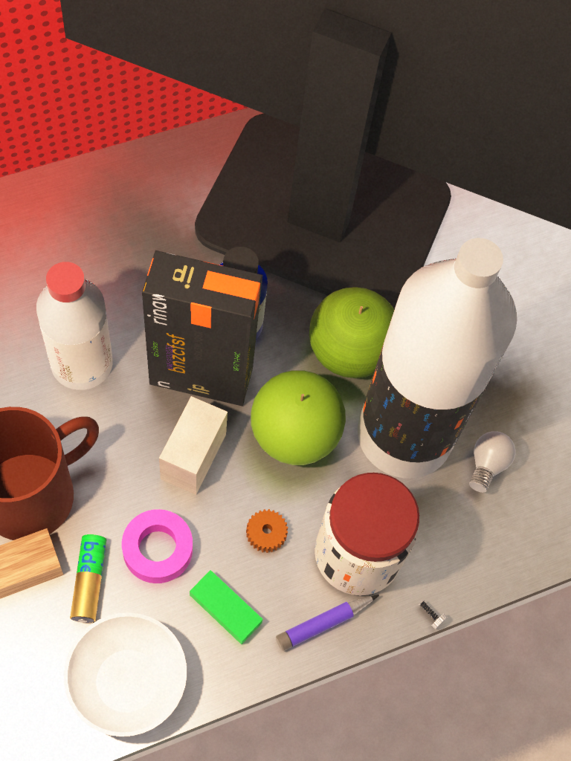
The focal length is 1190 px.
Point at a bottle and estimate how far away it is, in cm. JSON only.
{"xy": [436, 360], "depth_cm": 84.7}
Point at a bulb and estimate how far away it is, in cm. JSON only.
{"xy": [491, 458], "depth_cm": 103.7}
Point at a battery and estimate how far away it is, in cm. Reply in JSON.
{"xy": [88, 578], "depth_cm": 97.8}
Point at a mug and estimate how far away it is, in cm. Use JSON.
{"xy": [33, 467], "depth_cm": 103.3}
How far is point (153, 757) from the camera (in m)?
1.56
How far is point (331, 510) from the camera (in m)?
0.93
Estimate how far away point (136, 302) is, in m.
1.11
